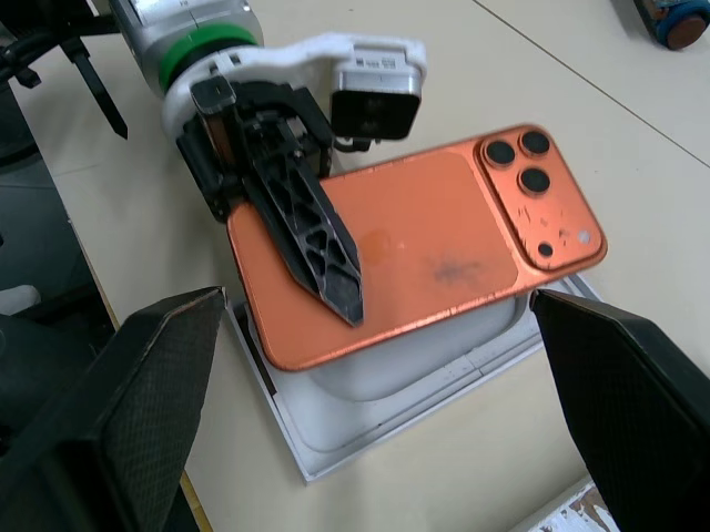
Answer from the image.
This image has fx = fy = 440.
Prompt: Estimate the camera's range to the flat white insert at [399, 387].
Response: About 21.4 cm

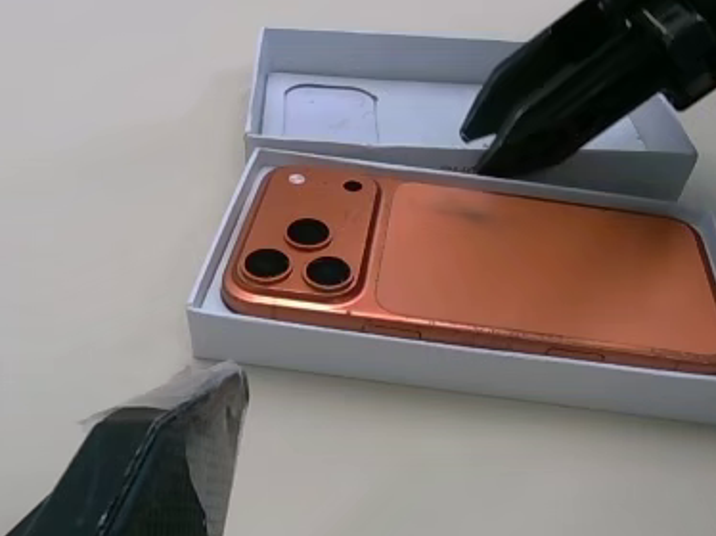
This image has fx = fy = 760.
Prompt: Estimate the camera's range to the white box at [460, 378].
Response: About 22.0 cm

